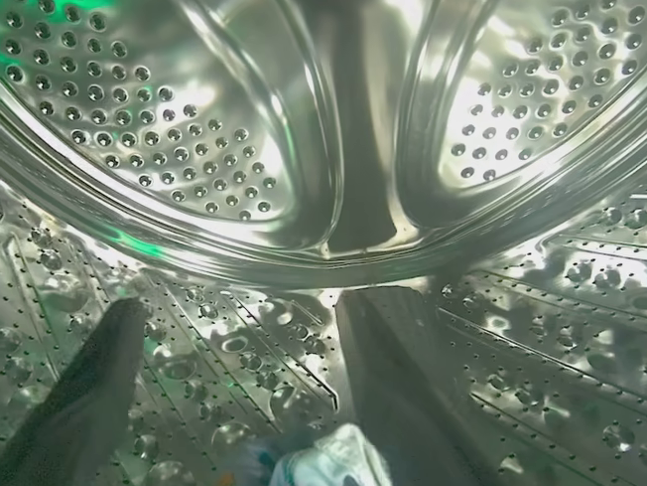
If I'm looking through this camera, how far away is the spot at pixel column 250, row 172?
a. 35 cm b. 19 cm

a

Which has the larger depth value, the spot at pixel column 385, row 38 or the spot at pixel column 592, row 113?
a. the spot at pixel column 385, row 38 b. the spot at pixel column 592, row 113

b

What distance separates the spot at pixel column 592, row 60 from the camera?
a. 15 cm b. 32 cm

b

In this picture, how far from the camera is the spot at pixel column 271, row 14?
a. 13 cm b. 27 cm

b

What is the true 3D distance from the spot at pixel column 271, row 14 to the spot at pixel column 250, row 172?
a. 19 cm b. 11 cm

b

Give me the depth of the spot at pixel column 406, row 169.
a. 95 cm b. 22 cm c. 58 cm d. 36 cm

d

